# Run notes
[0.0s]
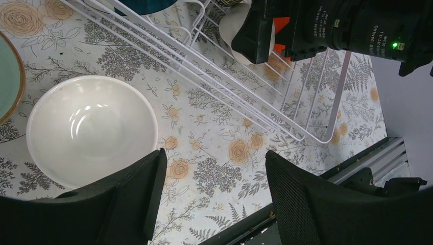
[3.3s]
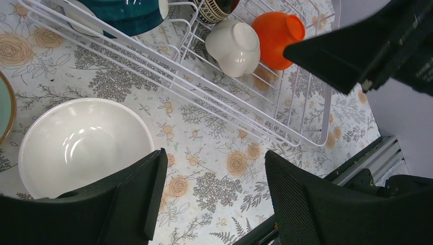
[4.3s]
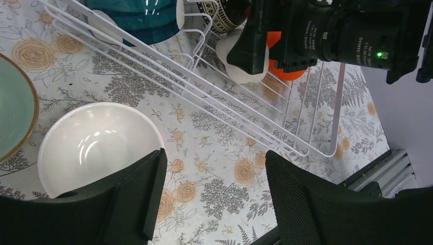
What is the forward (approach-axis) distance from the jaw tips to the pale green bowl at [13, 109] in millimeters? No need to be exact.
Still 67 mm.
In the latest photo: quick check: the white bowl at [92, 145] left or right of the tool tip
My answer: left.
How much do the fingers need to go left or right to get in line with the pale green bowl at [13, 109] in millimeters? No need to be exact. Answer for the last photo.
199 mm to the left, roughly.
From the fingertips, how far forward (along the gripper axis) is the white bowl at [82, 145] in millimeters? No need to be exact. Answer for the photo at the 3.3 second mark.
Looks like 66 mm.
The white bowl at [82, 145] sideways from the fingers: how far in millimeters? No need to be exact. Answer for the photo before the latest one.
Close to 160 mm to the left.
